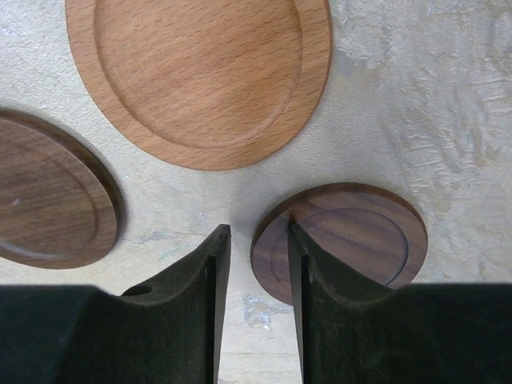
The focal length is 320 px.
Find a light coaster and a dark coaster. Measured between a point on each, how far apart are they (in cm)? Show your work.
Light coaster: pixel (200, 73), depth ≈ 11.1 cm
Dark coaster: pixel (361, 233), depth ≈ 15.3 cm
Gap in the image plane ≈ 9.4 cm
Depth gap = 15.3 − 11.1 = 4.2 cm
Total distance = √(gap in the image plane² + depth gap²) = √(9.4² + 4.2²) = 10.3 cm
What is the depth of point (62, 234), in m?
0.157
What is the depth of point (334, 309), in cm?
5.6
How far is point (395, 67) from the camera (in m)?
0.113
